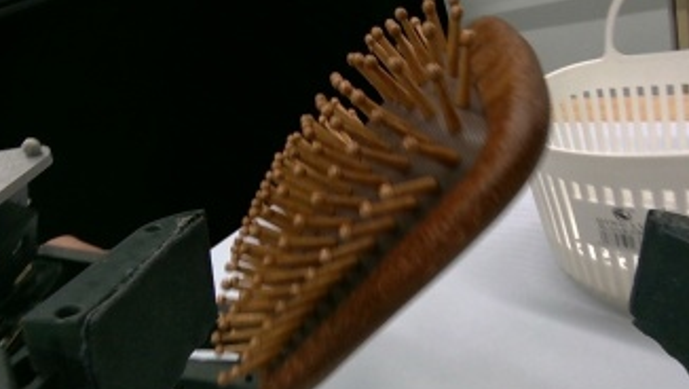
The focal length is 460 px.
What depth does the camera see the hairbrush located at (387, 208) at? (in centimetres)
9.5 cm.

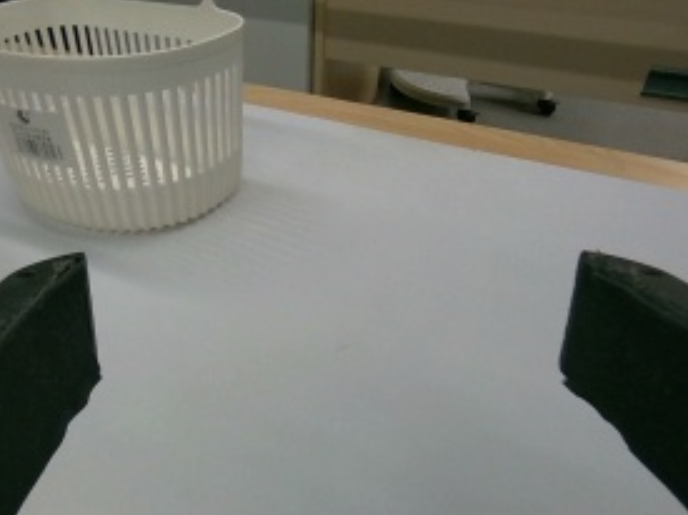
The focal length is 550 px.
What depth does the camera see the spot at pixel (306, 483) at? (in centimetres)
18.5 cm.

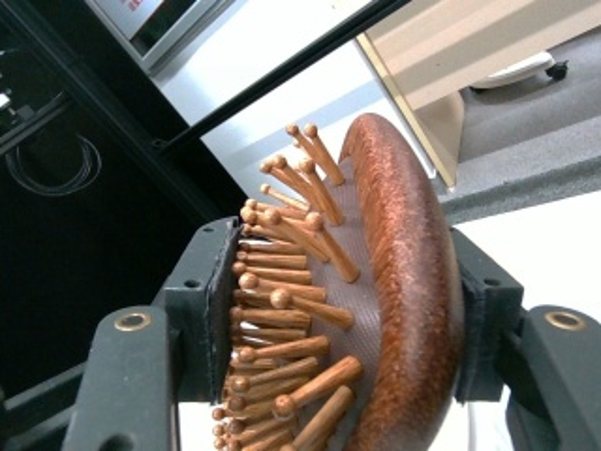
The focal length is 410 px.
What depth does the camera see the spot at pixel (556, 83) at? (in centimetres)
149.7 cm.

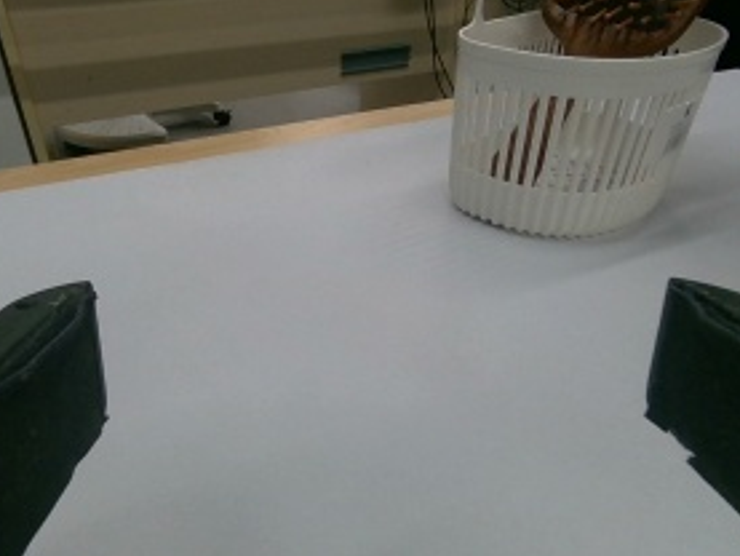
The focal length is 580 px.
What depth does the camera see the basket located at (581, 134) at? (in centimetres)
29.7 cm.

